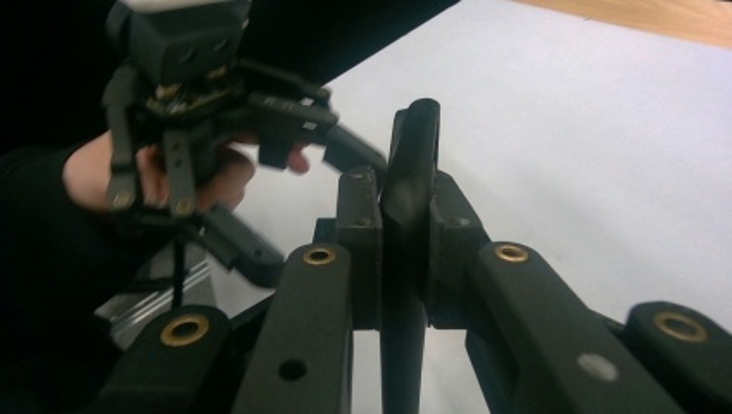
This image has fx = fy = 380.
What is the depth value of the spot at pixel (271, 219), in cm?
39.1cm.
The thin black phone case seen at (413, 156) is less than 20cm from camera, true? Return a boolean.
True
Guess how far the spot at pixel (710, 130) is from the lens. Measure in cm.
28.0cm.
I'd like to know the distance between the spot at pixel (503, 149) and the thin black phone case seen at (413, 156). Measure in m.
0.269m.
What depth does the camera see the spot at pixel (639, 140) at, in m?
0.296m.
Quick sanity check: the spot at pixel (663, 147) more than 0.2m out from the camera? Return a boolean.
True
